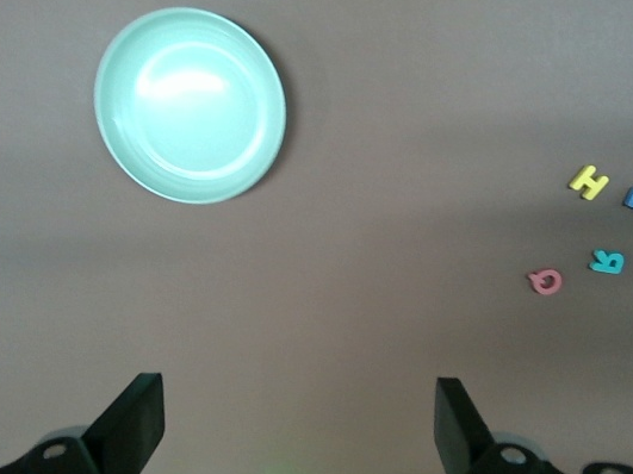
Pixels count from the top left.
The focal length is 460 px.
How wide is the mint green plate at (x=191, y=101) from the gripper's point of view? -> approx. 19.9 centimeters
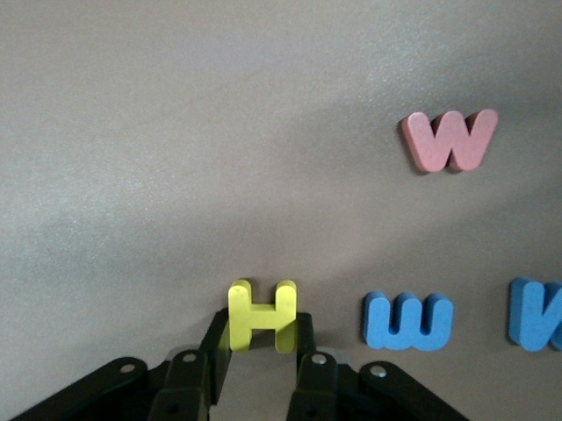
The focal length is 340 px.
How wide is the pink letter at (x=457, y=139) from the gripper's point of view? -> approx. 2.2 centimeters
